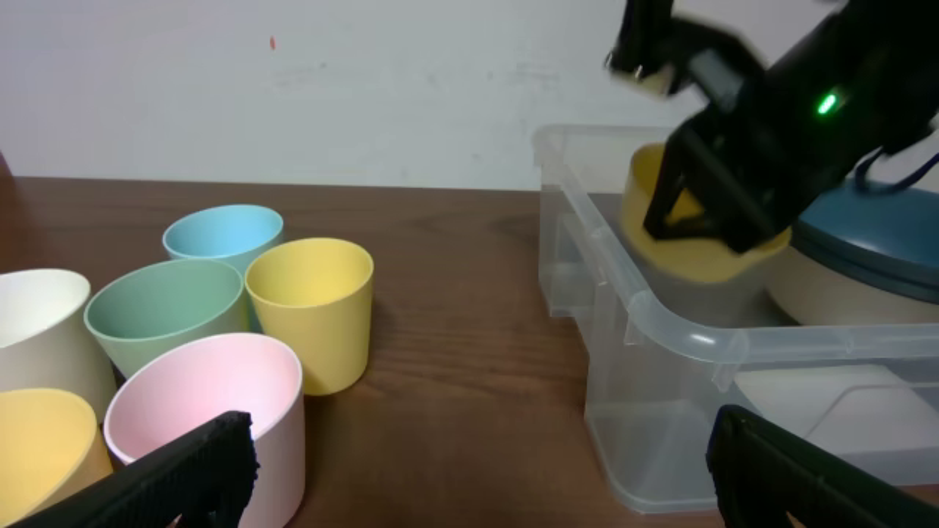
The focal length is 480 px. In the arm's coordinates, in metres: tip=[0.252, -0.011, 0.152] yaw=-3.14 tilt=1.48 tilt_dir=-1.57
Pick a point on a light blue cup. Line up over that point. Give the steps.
Light blue cup: at (226, 233)
Going straight down, the gripper lands: below the picture
Offset right in the picture: about -0.181 m
Offset up in the picture: about 0.253 m
Picture right, in the arm's axes = (cos(yaw), sin(yaw)) = (cos(-3.14), sin(-3.14)) = (-1.000, -0.002)
Picture up, in the arm's axes = (-sin(yaw), cos(yaw)) = (0.002, -1.000)
Move = offset right * picture right + offset up * picture up = -0.181 * (-1.000, -0.002) + 0.253 * (0.002, -1.000) = (0.182, -0.253) m
Goal = tip + move = (0.252, -0.011) + (0.182, -0.253) = (0.434, -0.264) m
Distance to move = sqrt(0.182^2 + (-0.253)^2) = 0.312 m
Lined up already (within 0.02 m)? 0.312 >= 0.02, so no
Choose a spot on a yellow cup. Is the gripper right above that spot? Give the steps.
Yellow cup: at (308, 279)
Going straight down, the gripper lands: below the picture
Offset right in the picture: about -0.108 m
Offset up in the picture: about 0.213 m
Picture right, in the arm's axes = (cos(yaw), sin(yaw)) = (cos(-3.14), sin(-3.14)) = (-1.000, -0.002)
Picture up, in the arm's axes = (-sin(yaw), cos(yaw)) = (0.002, -1.000)
Move = offset right * picture right + offset up * picture up = -0.108 * (-1.000, -0.002) + 0.213 * (0.002, -1.000) = (0.108, -0.213) m
Goal = tip + move = (0.252, -0.011) + (0.108, -0.213) = (0.360, -0.224) m
Distance to move = sqrt(0.108^2 + (-0.213)^2) = 0.239 m
Lined up (within 0.02 m)? 0.239 >= 0.02, so no
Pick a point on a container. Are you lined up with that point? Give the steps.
Container: at (690, 354)
Going straight down, the gripper lands: below the picture
Offset right in the picture: about 0.082 m
Offset up in the picture: about 0.067 m
Picture right, in the arm's axes = (cos(yaw), sin(yaw)) = (cos(-3.14), sin(-3.14)) = (-1.000, -0.002)
Picture up, in the arm's axes = (-sin(yaw), cos(yaw)) = (0.002, -1.000)
Move = offset right * picture right + offset up * picture up = 0.082 * (-1.000, -0.002) + 0.067 * (0.002, -1.000) = (-0.082, -0.067) m
Goal = tip + move = (0.252, -0.011) + (-0.082, -0.067) = (0.170, -0.078) m
Distance to move = sqrt((-0.082)^2 + (-0.067)^2) = 0.106 m
Lined up (within 0.02 m)? 0.106 >= 0.02, so no
